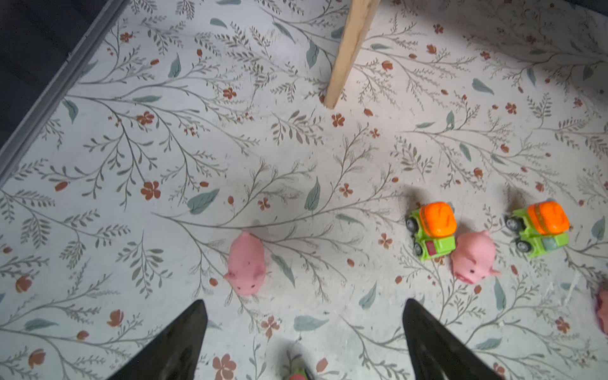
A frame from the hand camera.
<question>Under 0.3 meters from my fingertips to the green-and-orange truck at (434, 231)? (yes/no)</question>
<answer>yes</answer>
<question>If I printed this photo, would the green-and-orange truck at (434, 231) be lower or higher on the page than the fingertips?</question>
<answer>higher</answer>
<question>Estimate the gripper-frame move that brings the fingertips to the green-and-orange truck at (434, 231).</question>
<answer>0.119 meters right / 0.030 meters down / 0.094 meters forward</answer>
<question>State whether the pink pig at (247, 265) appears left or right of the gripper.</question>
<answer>left</answer>
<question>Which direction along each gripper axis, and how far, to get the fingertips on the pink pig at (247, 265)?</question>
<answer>0.045 meters left / 0.043 meters down / 0.071 meters forward</answer>
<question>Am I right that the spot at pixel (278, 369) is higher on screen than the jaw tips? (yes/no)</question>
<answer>no</answer>
